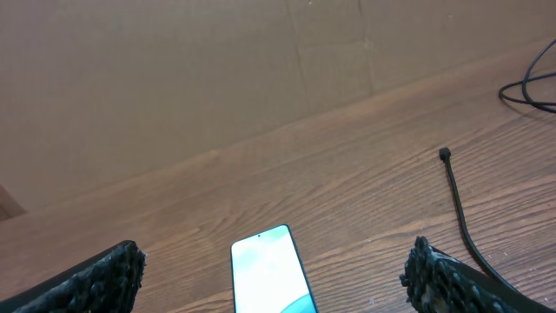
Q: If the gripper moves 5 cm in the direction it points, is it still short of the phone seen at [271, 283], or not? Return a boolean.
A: True
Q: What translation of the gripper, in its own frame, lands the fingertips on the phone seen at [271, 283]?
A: Left by 0.7 cm, down by 16.5 cm, forward by 12.6 cm
